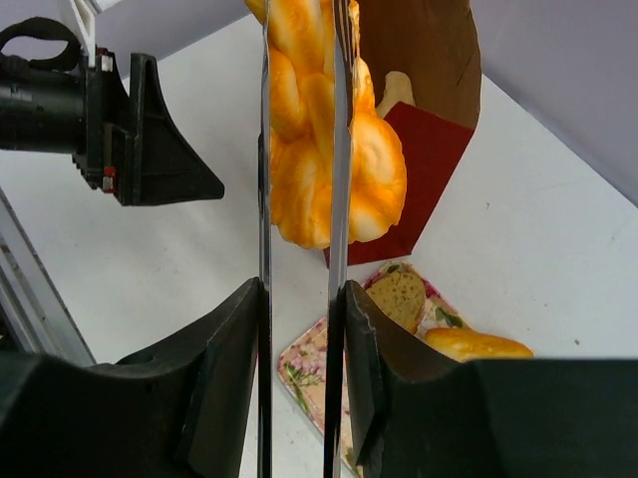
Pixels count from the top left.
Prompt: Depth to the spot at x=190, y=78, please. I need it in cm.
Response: 61.9 cm

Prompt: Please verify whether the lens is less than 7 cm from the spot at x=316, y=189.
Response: No

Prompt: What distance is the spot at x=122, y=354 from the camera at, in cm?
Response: 46.9 cm

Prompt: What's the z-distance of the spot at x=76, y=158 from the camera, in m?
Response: 0.299 m

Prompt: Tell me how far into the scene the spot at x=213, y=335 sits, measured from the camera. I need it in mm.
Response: 90 mm

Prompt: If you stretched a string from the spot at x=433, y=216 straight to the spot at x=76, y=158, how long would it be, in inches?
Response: 16.6 in

